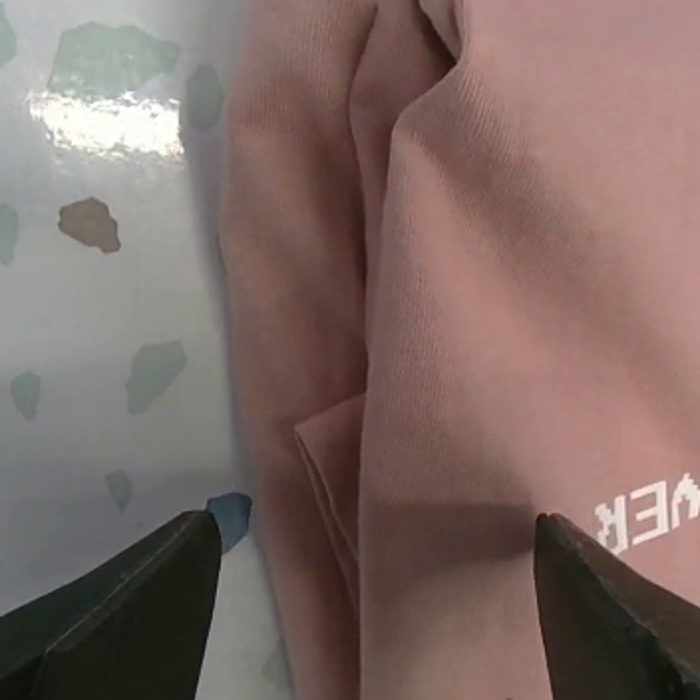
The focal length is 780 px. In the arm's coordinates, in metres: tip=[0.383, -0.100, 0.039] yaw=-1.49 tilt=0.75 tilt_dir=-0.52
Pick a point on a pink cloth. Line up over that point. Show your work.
Pink cloth: at (599, 195)
Spot straight below the gripper: (373, 528)
Offset right in the image ~ 0.040 m
Offset up in the image ~ 0.062 m
Image right, in the arm's axes = (cos(yaw), sin(yaw)) = (cos(-1.49), sin(-1.49)) = (0.081, -0.997)
Image up, in the arm's axes = (-sin(yaw), cos(yaw)) = (0.997, 0.081)
Move = offset right * image right + offset up * image up = 0.040 * (0.081, -0.997) + 0.062 * (0.997, 0.081) = (0.065, -0.035) m
New position = tip + move = (0.383, -0.100) + (0.065, -0.035) = (0.448, -0.135) m
Distance to move = sqrt(0.065**2 + (-0.035)**2) = 0.074 m
Lined up before moving (within 0.02 m)? 0.074 >= 0.02, so no
